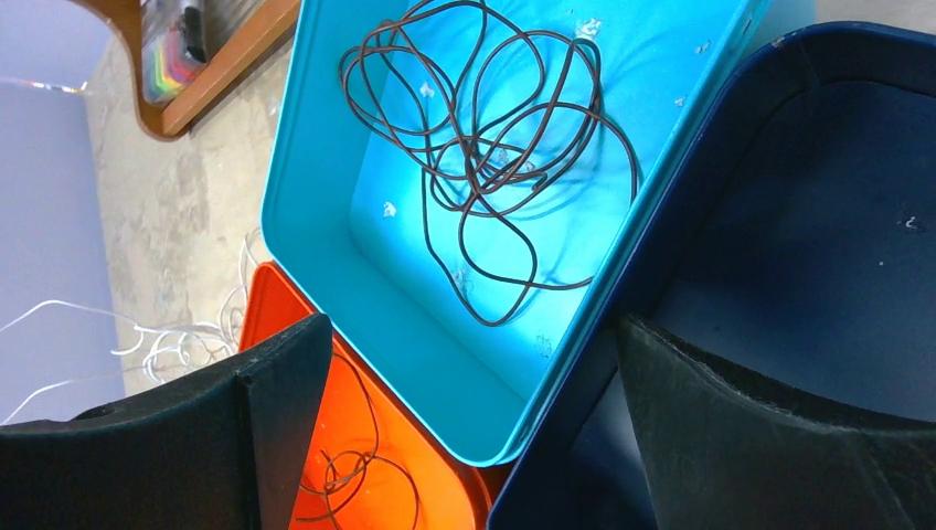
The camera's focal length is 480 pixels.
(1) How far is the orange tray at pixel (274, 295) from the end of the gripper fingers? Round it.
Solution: approx. 17 centimeters
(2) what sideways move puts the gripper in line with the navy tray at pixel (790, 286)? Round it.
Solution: right by 10 centimeters
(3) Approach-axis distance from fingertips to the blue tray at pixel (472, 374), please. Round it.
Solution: approx. 2 centimeters
